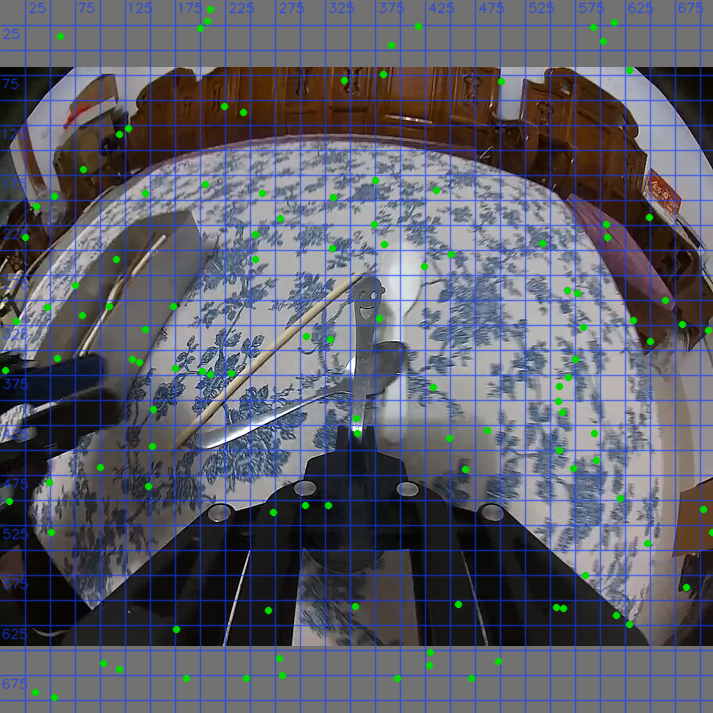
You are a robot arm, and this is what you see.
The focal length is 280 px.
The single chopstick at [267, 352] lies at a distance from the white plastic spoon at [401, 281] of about 11 cm.
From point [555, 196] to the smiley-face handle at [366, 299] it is 57 cm.
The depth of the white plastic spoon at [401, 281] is 20 cm.
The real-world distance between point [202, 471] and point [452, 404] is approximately 16 cm.
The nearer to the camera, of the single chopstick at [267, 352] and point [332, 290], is the single chopstick at [267, 352].
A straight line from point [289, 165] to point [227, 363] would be 39 cm long.
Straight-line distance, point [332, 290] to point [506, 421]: 16 cm.
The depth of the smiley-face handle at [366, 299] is 16 cm.
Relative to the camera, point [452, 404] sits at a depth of 16 cm.
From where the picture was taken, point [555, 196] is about 38 cm away.
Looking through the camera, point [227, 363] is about 18 cm away.
